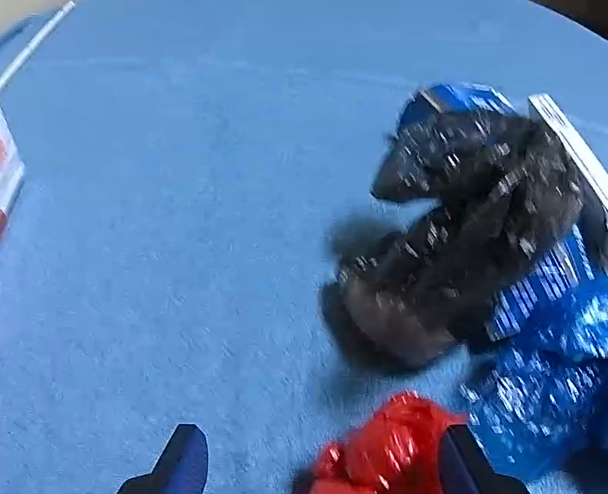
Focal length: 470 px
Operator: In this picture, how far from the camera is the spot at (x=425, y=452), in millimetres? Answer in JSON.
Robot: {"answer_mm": 123}
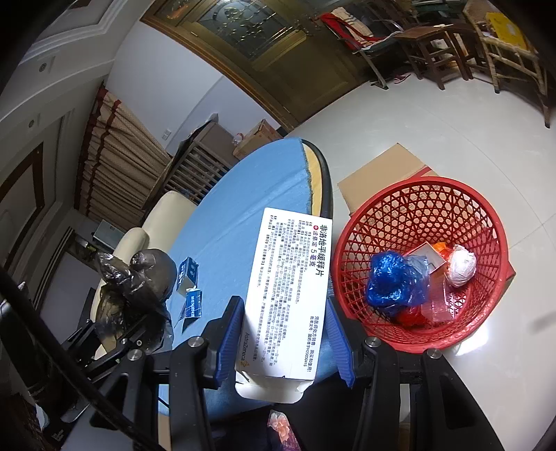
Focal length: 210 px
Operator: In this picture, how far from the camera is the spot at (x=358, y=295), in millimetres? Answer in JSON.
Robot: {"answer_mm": 282}
